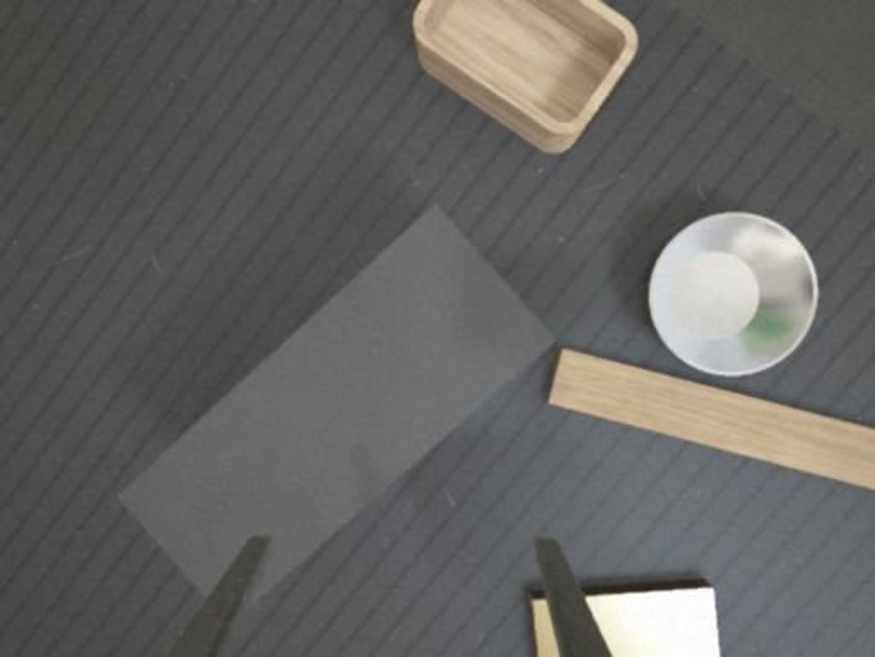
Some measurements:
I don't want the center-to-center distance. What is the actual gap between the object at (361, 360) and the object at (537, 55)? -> about 7.0 cm
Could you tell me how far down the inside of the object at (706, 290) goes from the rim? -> about 1.8 cm
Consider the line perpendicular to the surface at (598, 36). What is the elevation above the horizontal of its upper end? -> about 1°
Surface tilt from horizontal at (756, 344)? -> about 49°
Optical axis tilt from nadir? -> about 4°
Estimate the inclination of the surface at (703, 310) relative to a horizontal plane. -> about 0°
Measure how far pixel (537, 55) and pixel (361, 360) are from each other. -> about 19.7 cm
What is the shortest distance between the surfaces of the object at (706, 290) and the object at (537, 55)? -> about 7.4 cm
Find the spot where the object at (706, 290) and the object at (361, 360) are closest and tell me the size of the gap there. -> about 5.9 cm
